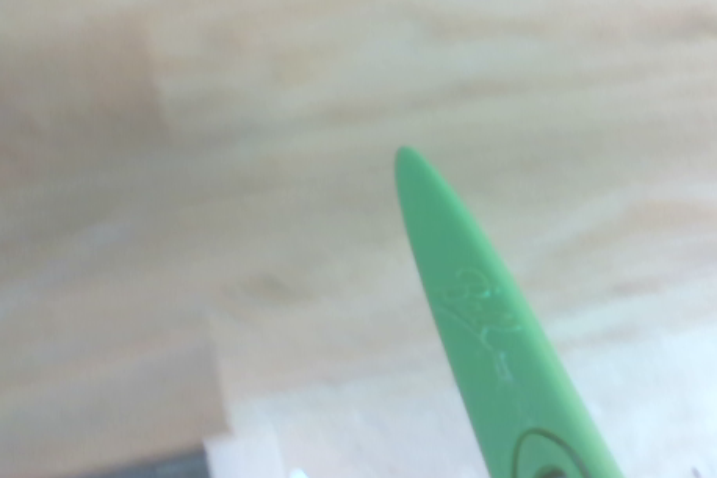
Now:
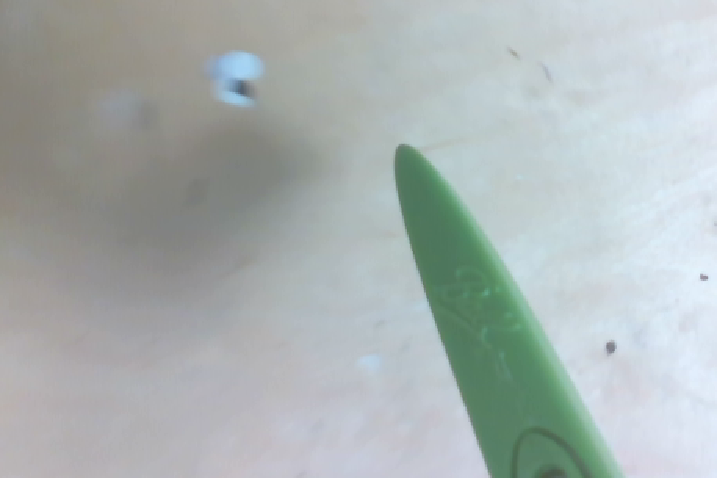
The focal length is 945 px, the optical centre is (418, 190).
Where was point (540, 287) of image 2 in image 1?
[659, 448]
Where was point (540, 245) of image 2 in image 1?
[658, 423]
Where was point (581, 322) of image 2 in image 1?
[683, 468]
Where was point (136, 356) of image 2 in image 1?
out of view
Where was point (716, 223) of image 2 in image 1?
out of view
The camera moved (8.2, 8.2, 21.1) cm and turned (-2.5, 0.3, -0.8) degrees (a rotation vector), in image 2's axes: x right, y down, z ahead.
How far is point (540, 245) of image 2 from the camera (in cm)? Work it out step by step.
Same point in image 1: (658, 423)
Lens distortion: small
With the camera's turn undone = (658, 423) rotated by (2.5, -0.3, 0.8) degrees = (647, 383)
Disparity in y = 383 − 245 = 138 px
Pixels from centre = 383 − 190 = 193 px
Depth = (focal length × move down − pixels from centre × move ahead) ÷ disparity = (945 × 8.2 − 193 × 21.1) ÷ 138 = (7749 − 4072.3) ÷ 138 = 3676.7 ÷ 138 = 26.6 cm
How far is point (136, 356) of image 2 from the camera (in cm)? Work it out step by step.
Same point in image 1: out of view, so can't triangulate
Depth ≈ 27.5 cm
